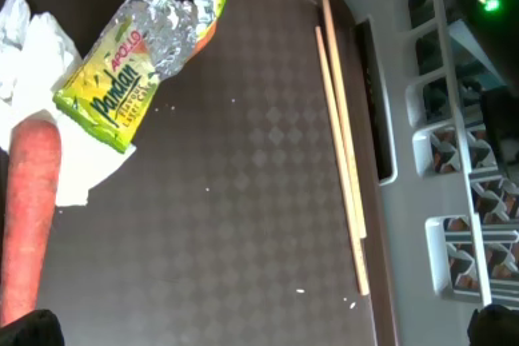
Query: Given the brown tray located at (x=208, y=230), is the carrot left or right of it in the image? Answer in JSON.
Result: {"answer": "left"}
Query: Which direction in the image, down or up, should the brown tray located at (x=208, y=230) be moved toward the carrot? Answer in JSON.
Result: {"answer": "up"}
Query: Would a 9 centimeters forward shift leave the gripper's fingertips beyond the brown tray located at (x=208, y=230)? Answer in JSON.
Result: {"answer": false}
